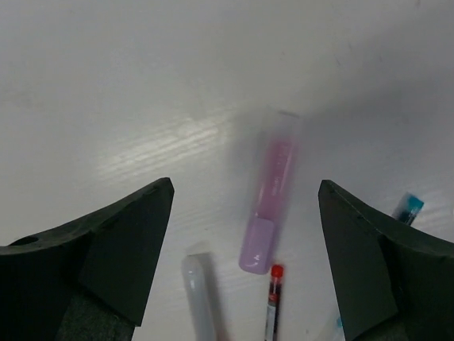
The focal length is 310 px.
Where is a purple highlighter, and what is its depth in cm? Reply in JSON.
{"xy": [263, 226], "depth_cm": 23.5}
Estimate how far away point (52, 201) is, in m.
0.25
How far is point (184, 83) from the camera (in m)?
0.23
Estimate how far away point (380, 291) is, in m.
0.08
